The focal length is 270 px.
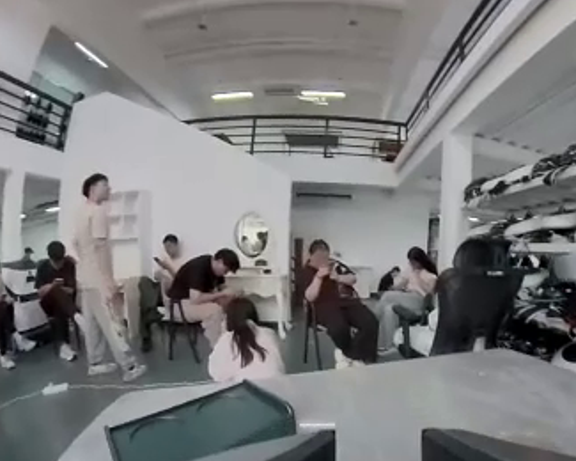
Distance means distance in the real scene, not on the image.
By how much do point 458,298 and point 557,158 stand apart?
1.111 m

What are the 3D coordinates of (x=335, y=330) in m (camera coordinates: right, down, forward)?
(0.346, 0.773, 1.974)

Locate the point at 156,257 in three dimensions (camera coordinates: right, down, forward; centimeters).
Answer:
(-170.1, 29.2, 356.4)

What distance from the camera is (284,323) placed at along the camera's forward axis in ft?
11.013

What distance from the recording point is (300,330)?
341.3 cm

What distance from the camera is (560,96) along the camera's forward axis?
1.594 meters

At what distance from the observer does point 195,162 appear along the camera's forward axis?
3945 millimetres

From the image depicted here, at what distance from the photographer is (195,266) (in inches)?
103.85

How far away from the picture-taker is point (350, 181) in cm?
497.1

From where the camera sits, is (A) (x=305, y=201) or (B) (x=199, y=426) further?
(A) (x=305, y=201)

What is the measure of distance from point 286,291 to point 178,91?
6977mm

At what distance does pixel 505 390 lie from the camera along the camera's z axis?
1.291 feet

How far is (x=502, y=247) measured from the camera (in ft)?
3.217

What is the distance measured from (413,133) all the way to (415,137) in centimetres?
11.3

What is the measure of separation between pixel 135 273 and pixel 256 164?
7.313 feet

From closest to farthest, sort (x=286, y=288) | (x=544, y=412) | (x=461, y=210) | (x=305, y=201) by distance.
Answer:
(x=544, y=412) < (x=461, y=210) < (x=286, y=288) < (x=305, y=201)

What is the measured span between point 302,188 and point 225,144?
7.451 ft

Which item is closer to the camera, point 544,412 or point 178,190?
point 544,412

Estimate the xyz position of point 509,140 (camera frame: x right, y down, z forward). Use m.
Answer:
(2.728, -1.379, 2.765)

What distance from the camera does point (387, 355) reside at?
2286mm

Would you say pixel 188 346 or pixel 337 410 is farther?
pixel 188 346

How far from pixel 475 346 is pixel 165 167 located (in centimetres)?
422.9

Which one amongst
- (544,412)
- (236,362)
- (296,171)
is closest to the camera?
(544,412)
